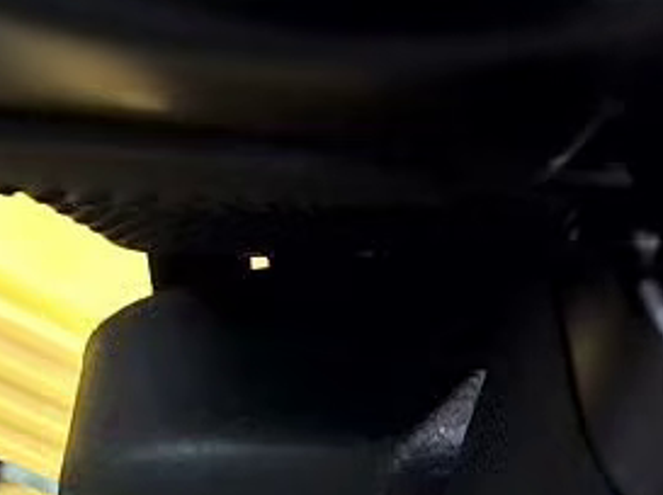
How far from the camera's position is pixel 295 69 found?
0.189 ft

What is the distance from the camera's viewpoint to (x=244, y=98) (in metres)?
0.060

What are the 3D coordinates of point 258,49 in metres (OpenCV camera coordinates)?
(-0.005, -0.014, 0.057)

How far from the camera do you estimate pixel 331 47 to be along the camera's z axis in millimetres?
56

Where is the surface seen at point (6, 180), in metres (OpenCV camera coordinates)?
(-0.028, -0.005, 0.067)

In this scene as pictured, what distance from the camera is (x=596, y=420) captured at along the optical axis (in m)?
0.063

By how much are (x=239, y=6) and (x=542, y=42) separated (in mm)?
21

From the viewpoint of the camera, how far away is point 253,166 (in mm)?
64

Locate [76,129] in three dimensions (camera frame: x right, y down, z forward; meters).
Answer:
(-0.021, -0.009, 0.064)

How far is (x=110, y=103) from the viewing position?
62 millimetres

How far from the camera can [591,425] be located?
0.063 meters

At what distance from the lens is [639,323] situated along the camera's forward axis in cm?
5.9

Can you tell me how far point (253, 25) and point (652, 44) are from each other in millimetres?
28

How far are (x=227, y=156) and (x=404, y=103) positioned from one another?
0.015 meters

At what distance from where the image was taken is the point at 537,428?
6.8 cm
